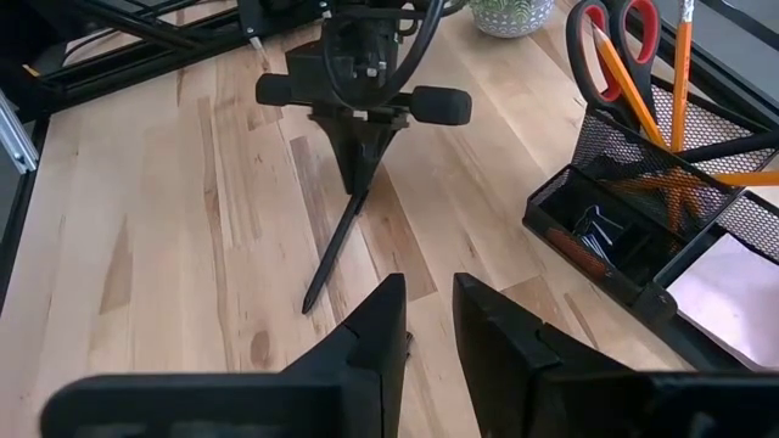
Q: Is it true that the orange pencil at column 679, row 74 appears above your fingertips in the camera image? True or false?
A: true
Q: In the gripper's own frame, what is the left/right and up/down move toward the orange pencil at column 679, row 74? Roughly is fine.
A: 17cm to the right / 5cm up
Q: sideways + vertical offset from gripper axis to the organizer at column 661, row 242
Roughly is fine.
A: 18cm to the right / 6cm down
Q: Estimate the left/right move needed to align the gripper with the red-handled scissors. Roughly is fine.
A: 12cm to the right
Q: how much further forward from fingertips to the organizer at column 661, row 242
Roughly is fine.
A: 16cm
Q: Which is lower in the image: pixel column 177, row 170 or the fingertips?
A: the fingertips
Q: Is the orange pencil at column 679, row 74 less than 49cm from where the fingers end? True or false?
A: true
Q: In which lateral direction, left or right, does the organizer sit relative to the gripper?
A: right
